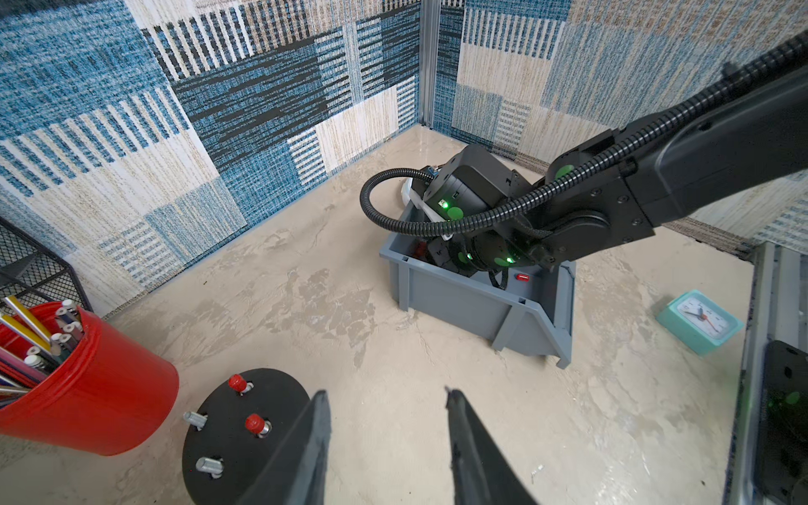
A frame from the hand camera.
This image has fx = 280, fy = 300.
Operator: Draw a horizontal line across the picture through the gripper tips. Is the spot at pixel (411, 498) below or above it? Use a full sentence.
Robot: In the picture, the spot at pixel (411, 498) is below the gripper tips.
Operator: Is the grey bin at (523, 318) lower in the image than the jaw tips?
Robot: No.
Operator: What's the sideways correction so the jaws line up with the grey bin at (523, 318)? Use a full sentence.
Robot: To line the gripper up with the grey bin, it needs to move 14.9 centimeters right.
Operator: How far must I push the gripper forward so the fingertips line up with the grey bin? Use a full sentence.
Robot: Looking down the gripper's axis, the fingertips are behind the grey bin by 18.7 centimeters.
